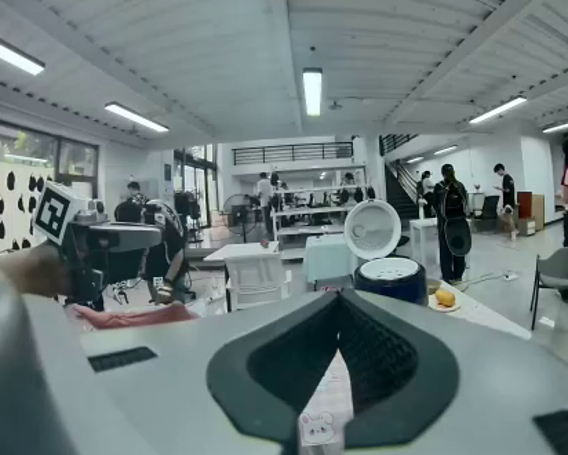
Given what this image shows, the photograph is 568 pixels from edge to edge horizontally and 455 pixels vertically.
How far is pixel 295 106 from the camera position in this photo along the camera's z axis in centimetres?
289.0

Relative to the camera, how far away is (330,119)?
378.3cm

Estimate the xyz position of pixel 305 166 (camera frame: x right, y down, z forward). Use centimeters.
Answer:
(40.5, -124.4, 412.3)

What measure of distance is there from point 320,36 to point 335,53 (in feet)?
1.102

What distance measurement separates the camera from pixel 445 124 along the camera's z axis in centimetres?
325.0

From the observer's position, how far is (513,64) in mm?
1063

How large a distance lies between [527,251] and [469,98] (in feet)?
9.651

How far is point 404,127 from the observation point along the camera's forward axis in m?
3.562

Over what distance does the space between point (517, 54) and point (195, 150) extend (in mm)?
6363

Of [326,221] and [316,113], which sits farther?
[326,221]

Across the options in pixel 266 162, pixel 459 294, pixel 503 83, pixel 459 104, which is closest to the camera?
pixel 459 294

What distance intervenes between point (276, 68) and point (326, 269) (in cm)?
261.9

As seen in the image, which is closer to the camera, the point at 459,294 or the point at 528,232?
the point at 459,294

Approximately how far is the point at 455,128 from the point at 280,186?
13.530 ft

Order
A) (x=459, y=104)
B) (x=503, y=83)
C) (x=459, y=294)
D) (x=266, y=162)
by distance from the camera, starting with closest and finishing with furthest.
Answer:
1. (x=459, y=294)
2. (x=503, y=83)
3. (x=459, y=104)
4. (x=266, y=162)

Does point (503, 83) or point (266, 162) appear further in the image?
point (266, 162)

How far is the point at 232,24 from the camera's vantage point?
4.568ft

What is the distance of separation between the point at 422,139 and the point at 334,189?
257.5 centimetres

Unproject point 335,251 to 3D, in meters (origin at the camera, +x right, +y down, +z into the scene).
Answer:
(0.659, 0.327, 2.679)

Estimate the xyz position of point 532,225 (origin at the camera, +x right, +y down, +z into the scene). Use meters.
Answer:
(5.003, 0.239, 2.380)

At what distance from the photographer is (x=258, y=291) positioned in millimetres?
1834

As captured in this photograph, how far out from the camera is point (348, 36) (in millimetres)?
1490

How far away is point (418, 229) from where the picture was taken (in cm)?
274.9
